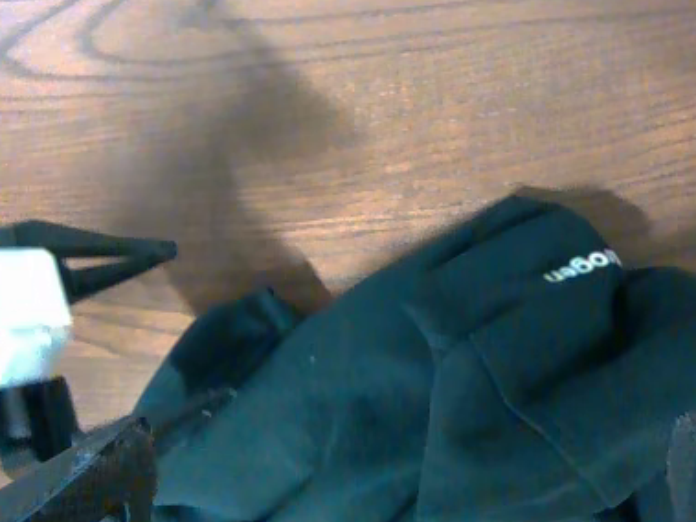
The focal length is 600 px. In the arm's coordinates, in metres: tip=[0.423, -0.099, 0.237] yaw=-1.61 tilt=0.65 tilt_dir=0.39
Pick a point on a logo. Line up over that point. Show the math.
Logo: at (583, 265)
Where the gripper would land: (531, 385)
Offset right in the picture ≈ 0.023 m
Offset up in the picture ≈ 0.054 m
Picture right, in the arm's axes = (cos(yaw), sin(yaw)) = (cos(-1.61), sin(-1.61)) = (-0.039, -0.999)
Picture up, in the arm's axes = (-sin(yaw), cos(yaw)) = (0.999, -0.039)
Move = offset right × picture right + offset up × picture up = 0.023 × (-0.039, -0.999) + 0.054 × (0.999, -0.039) = (0.053, -0.025) m
Goal = tip + move = (0.423, -0.099) + (0.053, -0.025) = (0.476, -0.124) m
Length of the move = √(0.053² + (-0.025)²) = 0.059 m
Already lined up (within 0.02 m)? 0.059 ≥ 0.02, so no
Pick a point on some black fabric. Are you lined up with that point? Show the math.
Black fabric: at (353, 493)
Where the gripper would land: (531, 385)
Offset right in the picture ≈ -0.093 m
Offset up in the picture ≈ -0.059 m
Picture right, in the arm's axes = (cos(yaw), sin(yaw)) = (cos(-1.61), sin(-1.61)) = (-0.039, -0.999)
Picture up, in the arm's axes = (-sin(yaw), cos(yaw)) = (0.999, -0.039)
Move = offset right × picture right + offset up × picture up = -0.093 × (-0.039, -0.999) + (-0.059) × (0.999, -0.039) = (-0.055, 0.095) m
Goal = tip + move = (0.423, -0.099) + (-0.055, 0.095) = (0.368, -0.004) m
Length of the move = √((-0.055)² + 0.095²) = 0.110 m
Lined up (within 0.02 m)? 0.110 ≥ 0.02, so no
